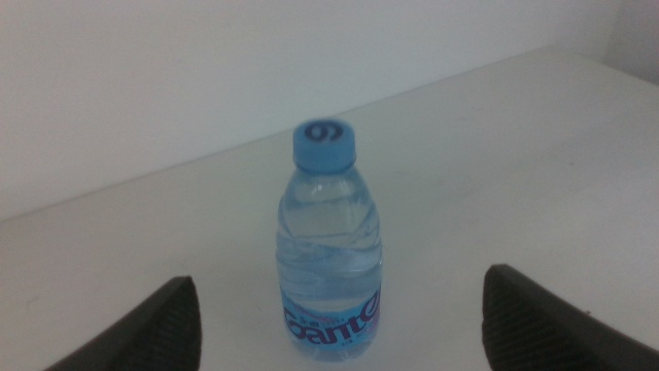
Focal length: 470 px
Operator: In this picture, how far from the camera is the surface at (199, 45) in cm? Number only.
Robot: 42.5
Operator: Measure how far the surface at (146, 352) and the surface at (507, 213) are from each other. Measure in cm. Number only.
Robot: 38.9
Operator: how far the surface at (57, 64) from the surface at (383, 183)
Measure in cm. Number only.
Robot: 30.7
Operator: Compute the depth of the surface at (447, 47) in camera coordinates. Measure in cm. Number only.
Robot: 56.6
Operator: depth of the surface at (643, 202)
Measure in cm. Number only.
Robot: 42.6
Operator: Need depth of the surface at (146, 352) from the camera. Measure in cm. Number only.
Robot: 8.7
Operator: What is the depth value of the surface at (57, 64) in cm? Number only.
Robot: 38.3
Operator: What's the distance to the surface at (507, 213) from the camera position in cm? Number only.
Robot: 42.4
